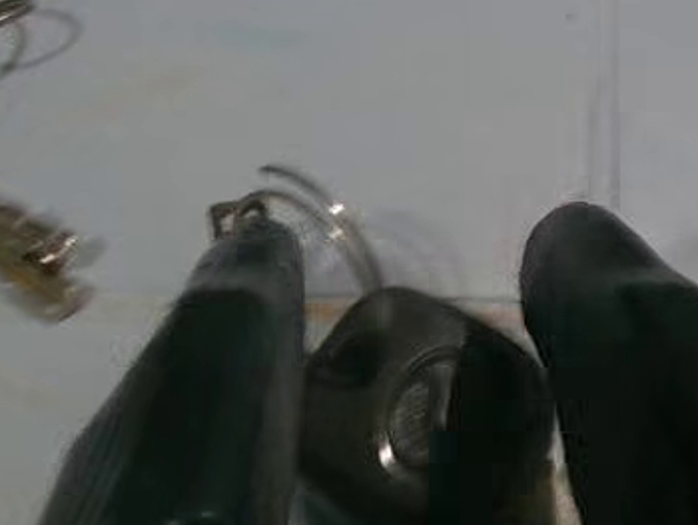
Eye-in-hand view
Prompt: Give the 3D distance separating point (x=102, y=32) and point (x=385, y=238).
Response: approx 69 mm

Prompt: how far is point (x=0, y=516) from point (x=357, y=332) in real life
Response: Roughly 54 mm.

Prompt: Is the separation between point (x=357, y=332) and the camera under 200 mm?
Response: yes

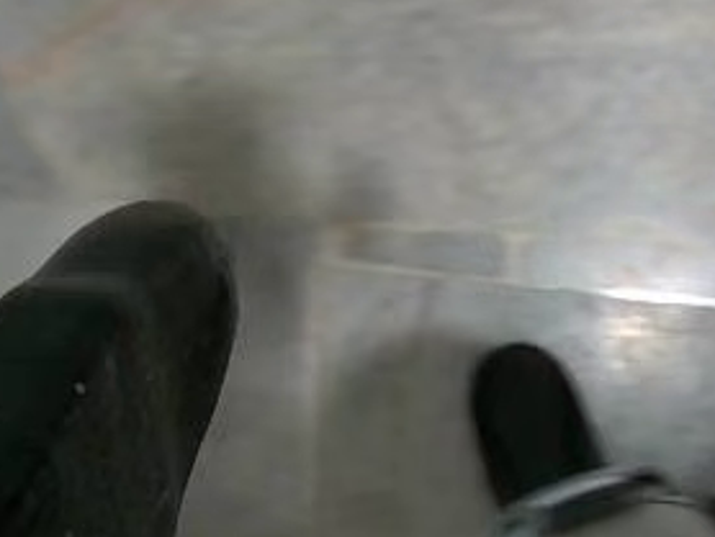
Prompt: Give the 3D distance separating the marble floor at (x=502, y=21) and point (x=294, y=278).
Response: approx 212 mm

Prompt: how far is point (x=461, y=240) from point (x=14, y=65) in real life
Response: Roughly 311 mm.

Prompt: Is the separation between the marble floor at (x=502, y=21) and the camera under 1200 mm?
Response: yes

